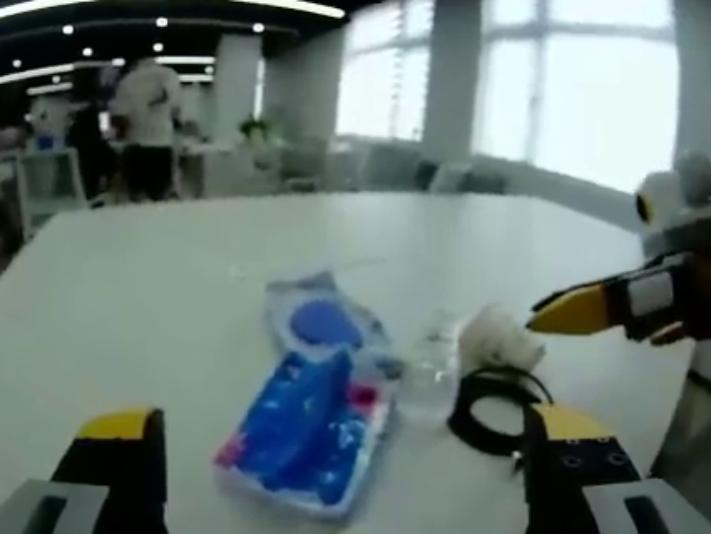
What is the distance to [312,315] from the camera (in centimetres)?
43.5

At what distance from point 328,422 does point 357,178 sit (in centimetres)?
270.1

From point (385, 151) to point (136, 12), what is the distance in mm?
4181

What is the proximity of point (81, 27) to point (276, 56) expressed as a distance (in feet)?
11.59

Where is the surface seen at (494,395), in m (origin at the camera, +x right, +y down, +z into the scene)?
(0.145, 0.134, 0.333)

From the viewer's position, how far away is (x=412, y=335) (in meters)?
0.43

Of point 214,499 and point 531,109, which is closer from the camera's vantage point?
point 214,499

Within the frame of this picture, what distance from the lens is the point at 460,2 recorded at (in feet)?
8.29

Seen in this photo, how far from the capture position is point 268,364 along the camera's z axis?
35.2cm

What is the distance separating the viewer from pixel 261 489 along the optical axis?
0.599 feet

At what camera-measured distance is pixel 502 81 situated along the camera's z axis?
244.1 centimetres

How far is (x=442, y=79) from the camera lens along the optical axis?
294.7 centimetres

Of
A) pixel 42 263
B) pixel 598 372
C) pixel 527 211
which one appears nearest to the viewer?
pixel 598 372

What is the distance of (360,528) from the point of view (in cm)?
19.2

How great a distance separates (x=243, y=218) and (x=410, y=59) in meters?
3.29

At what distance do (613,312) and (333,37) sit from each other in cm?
534.2

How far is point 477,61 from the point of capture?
2572 mm

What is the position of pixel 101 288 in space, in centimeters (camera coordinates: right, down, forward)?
(-38.3, 3.5, 43.7)

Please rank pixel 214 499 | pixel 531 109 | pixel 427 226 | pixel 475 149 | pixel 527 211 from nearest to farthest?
1. pixel 214 499
2. pixel 427 226
3. pixel 527 211
4. pixel 531 109
5. pixel 475 149

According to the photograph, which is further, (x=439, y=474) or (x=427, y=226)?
(x=427, y=226)

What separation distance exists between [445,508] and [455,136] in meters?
3.17

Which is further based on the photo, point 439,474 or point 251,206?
point 251,206

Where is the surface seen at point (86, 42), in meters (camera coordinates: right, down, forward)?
(-4.157, -3.487, 3.475)
